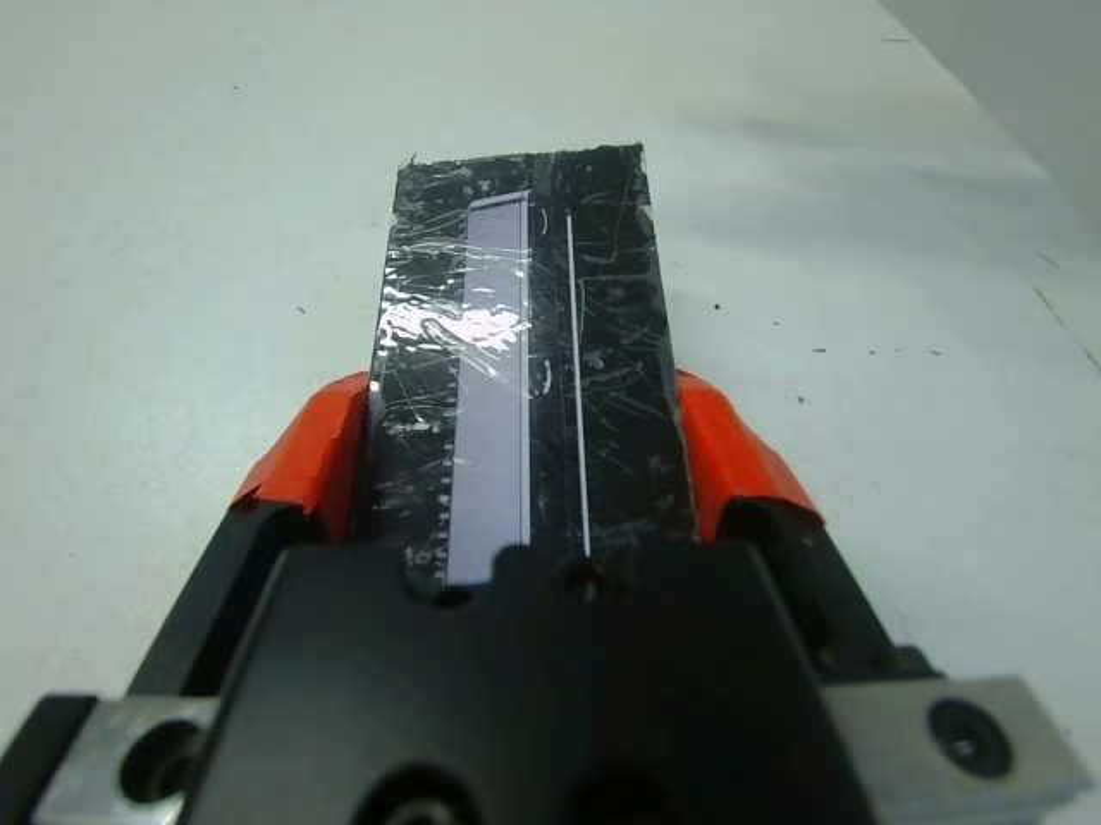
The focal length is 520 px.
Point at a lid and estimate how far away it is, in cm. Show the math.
Pixel: (516, 344)
Opposite edges: (371, 385), (667, 342)
Size in the image = √((667 - 371)² + (385 - 342)²) = 299 px
True size ≈ 6.4 cm
Distance = focal length · true size / size in the image = 520 · 6.4 / 299 = 11.1 cm
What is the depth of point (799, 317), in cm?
15.9
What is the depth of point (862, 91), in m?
0.27
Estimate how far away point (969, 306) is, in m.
0.17
